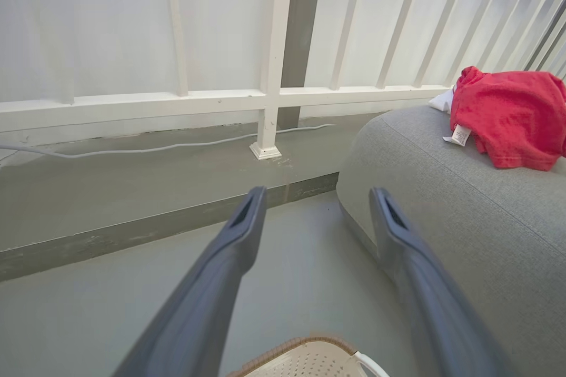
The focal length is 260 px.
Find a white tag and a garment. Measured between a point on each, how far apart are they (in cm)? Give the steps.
White tag: pixel (463, 132), depth ≈ 40.6 cm
Garment: pixel (509, 106), depth ≈ 37.3 cm
Difference across the image ≈ 6.3 cm
Depth difference = 40.6 - 37.3 = 3.3 cm
Total distance = √(difference across the image² + depth difference²) = √(6.3² + 3.3²) = 7.1 cm
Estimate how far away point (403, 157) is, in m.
0.440
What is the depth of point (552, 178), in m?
0.362
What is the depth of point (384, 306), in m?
0.531
